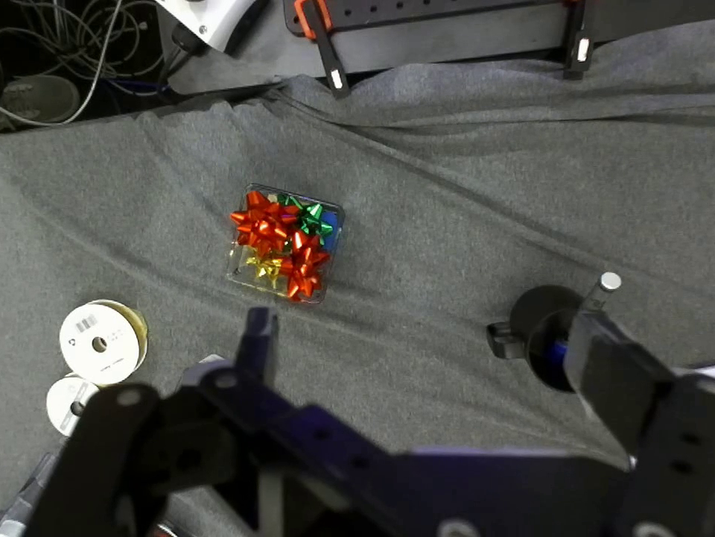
1. Could you estimate how far the spot at pixel (110, 73) is from the camera?
A. 366.7 cm
B. 225.8 cm
C. 595.6 cm
D. 139.0 cm
D. 139.0 cm
2. Which is nearer to us in this shot, the spot at pixel (584, 58) or the spot at pixel (197, 98)?
A. the spot at pixel (584, 58)
B. the spot at pixel (197, 98)
A. the spot at pixel (584, 58)
3. Estimate depth: the spot at pixel (348, 472).
A. 35.9 cm
B. 8.2 cm
C. 17.2 cm
D. 3.9 cm
B. 8.2 cm
4. If I'm looking through this camera, how far away is the ribbon spool located at (113, 353)?
A. 33.4 cm
B. 66.4 cm
B. 66.4 cm
5. Checking: how far is the spot at pixel (348, 472) from the ribbon spool located at (113, 353)?
A. 66.0 cm
B. 32.8 cm
C. 8.1 cm
D. 16.4 cm
A. 66.0 cm
